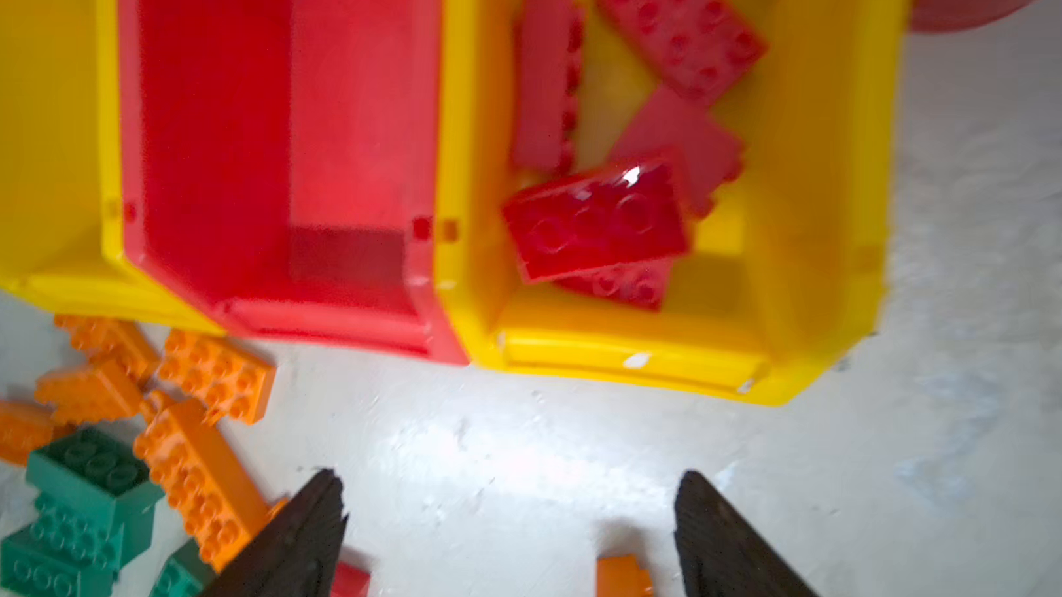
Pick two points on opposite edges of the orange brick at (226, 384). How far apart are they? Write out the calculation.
Real span: about 6.6 cm
Edges: (160, 366), (268, 396)
Span in pixels = sqrt((268 - 160)^2 + (396 - 366)^2) = 112 px
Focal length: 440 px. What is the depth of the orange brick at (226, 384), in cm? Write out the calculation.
Depth = focal length * real span / span in pixels = 440 * 6.6 / 112 = 25.9 cm
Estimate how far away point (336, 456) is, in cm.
24.5
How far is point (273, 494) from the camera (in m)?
0.256
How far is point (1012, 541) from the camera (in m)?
0.179
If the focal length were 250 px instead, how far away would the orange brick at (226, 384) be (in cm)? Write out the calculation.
Depth = focal length * real span / span in pixels = 250 * 6.6 / 112 = 14.7 cm
